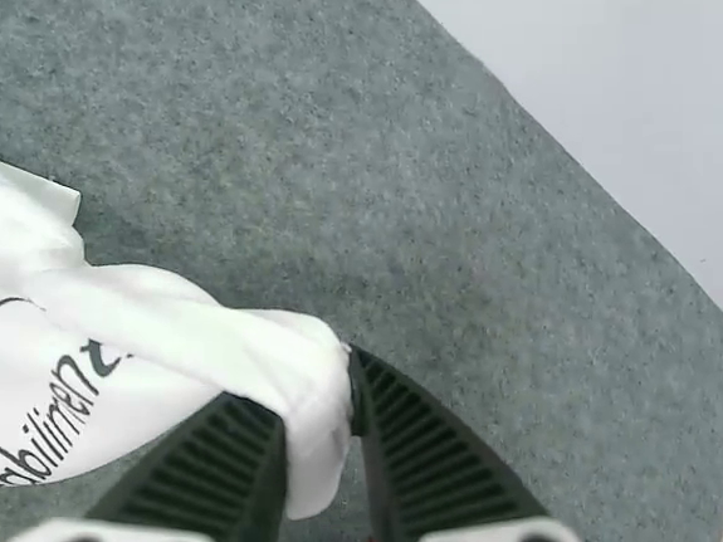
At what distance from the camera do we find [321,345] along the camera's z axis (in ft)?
0.416

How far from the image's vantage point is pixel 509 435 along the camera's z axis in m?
0.394

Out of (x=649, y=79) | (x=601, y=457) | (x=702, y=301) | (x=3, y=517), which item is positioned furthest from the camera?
(x=702, y=301)

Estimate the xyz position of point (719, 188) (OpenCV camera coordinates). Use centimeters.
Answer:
(25.7, -6.0, 40.2)

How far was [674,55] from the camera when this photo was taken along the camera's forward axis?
345mm

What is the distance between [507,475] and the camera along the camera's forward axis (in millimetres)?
89

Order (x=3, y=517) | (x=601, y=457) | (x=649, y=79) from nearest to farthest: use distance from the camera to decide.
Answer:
(x=3, y=517)
(x=649, y=79)
(x=601, y=457)

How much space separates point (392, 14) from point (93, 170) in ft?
0.738

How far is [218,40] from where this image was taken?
0.341 meters

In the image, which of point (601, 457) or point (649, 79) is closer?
point (649, 79)

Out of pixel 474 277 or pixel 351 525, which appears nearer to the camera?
pixel 351 525

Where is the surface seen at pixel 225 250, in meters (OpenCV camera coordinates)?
(-0.078, -0.012, 0.329)

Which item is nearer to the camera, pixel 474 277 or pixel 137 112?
pixel 137 112

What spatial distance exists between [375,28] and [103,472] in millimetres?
316

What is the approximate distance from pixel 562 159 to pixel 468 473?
0.400m

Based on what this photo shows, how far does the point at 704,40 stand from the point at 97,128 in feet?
1.146

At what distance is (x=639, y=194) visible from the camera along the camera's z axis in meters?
0.445

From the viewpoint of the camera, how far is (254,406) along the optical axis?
109 mm

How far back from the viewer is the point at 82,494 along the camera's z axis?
287 mm

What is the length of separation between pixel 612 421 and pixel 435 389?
0.159m

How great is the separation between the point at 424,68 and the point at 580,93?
113 mm

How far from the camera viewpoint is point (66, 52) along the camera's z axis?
1.005 ft

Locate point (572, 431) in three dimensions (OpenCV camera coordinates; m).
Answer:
(0.156, 0.118, 0.417)
